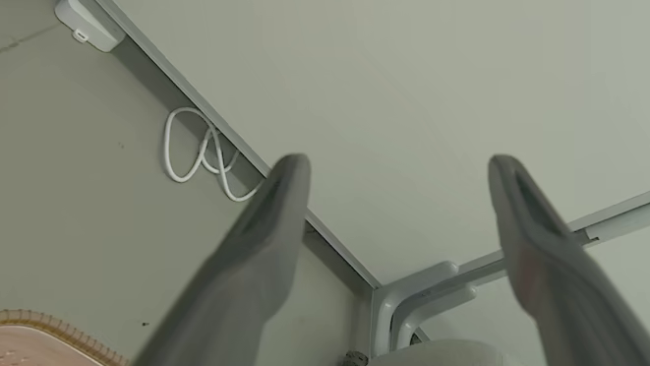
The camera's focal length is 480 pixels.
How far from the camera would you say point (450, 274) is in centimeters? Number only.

93.8

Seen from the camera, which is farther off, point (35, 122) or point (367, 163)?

point (367, 163)

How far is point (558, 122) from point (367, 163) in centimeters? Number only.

32.1

